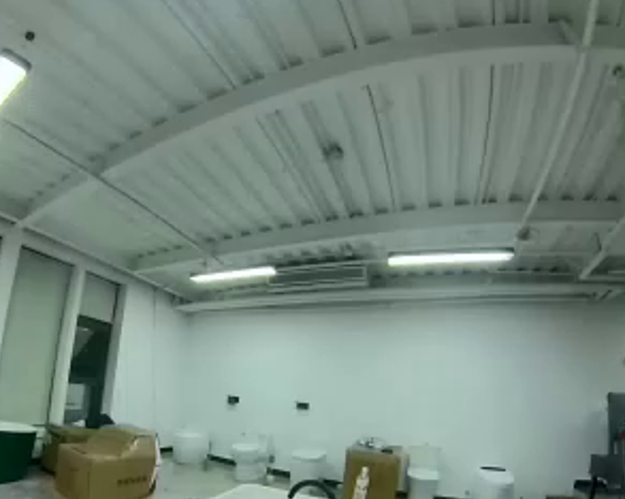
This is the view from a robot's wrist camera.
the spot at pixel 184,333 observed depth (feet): 16.5
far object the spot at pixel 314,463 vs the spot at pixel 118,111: spot at pixel 314,463
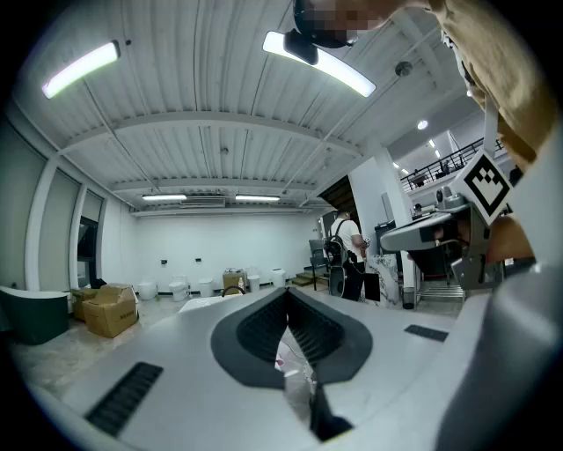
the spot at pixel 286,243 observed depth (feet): 15.6
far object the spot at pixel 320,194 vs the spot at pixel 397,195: spot at pixel 320,194
